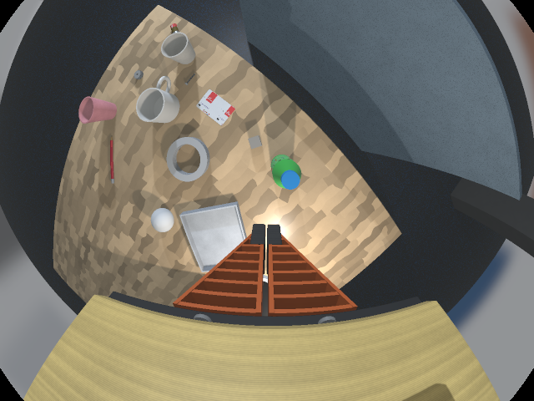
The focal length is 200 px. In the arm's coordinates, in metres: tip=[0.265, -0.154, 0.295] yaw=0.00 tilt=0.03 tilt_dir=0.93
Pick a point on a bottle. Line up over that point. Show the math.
Bottle: at (288, 176)
Going straight down, the gripper lands at: (265, 160)
Gap right in the picture: about 0.036 m
Gap up in the picture: about -0.006 m
Picture right, in the arm's axes = (cos(yaw), sin(yaw)) = (cos(0.00), sin(0.00)) = (1.000, 0.000)
Picture up, in the arm's axes = (-sin(yaw), cos(yaw)) = (0.000, 1.000)
Move = gap right * picture right + gap up * picture up = 0.036 * (1.000, 0.000) + (-0.006) * (0.000, 1.000) = (0.036, -0.006) m
New position = tip + move = (0.265, -0.154) + (0.036, -0.006) = (0.301, -0.160) m
Length of the move = sqrt(0.036^2 + (-0.006)^2) = 0.036 m
Lined up before the move (within 0.02 m)? 0.036 >= 0.02, so no
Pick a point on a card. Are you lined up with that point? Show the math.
Card: at (215, 107)
Going straight down, the gripper lands at: (265, 160)
Gap right in the picture: about -0.122 m
Gap up in the picture: about 0.132 m
Picture right, in the arm's axes = (cos(yaw), sin(yaw)) = (cos(0.00), sin(0.00)) = (1.000, 0.000)
Picture up, in the arm's axes = (-sin(yaw), cos(yaw)) = (0.000, 1.000)
Move = gap right * picture right + gap up * picture up = -0.122 * (1.000, 0.000) + 0.132 * (0.000, 1.000) = (-0.122, 0.132) m
New position = tip + move = (0.265, -0.154) + (-0.122, 0.132) = (0.143, -0.022) m
Length of the move = sqrt((-0.122)^2 + 0.132^2) = 0.180 m
Lined up (within 0.02 m)? 0.180 >= 0.02, so no
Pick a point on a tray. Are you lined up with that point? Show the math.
Tray: at (214, 232)
Going straight down, the gripper lands at: (265, 160)
Gap right in the picture: about -0.140 m
Gap up in the picture: about -0.199 m
Picture right, in the arm's axes = (cos(yaw), sin(yaw)) = (cos(0.00), sin(0.00)) = (1.000, 0.000)
Picture up, in the arm's axes = (-sin(yaw), cos(yaw)) = (0.000, 1.000)
Move = gap right * picture right + gap up * picture up = -0.140 * (1.000, 0.000) + (-0.199) * (0.000, 1.000) = (-0.140, -0.199) m
New position = tip + move = (0.265, -0.154) + (-0.140, -0.199) = (0.125, -0.353) m
Length of the move = sqrt((-0.140)^2 + (-0.199)^2) = 0.243 m
Lined up (within 0.02 m)? 0.243 >= 0.02, so no
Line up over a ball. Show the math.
Ball: at (162, 220)
Going straight down, the gripper lands at: (265, 160)
Gap right in the picture: about -0.263 m
Gap up in the picture: about -0.140 m
Picture right, in the arm's axes = (cos(yaw), sin(yaw)) = (cos(0.00), sin(0.00)) = (1.000, 0.000)
Picture up, in the arm's axes = (-sin(yaw), cos(yaw)) = (0.000, 1.000)
Move = gap right * picture right + gap up * picture up = -0.263 * (1.000, 0.000) + (-0.140) * (0.000, 1.000) = (-0.263, -0.140) m
New position = tip + move = (0.265, -0.154) + (-0.263, -0.140) = (0.002, -0.294) m
Length of the move = sqrt((-0.263)^2 + (-0.140)^2) = 0.298 m
Lined up before the move (within 0.02 m)? 0.298 >= 0.02, so no
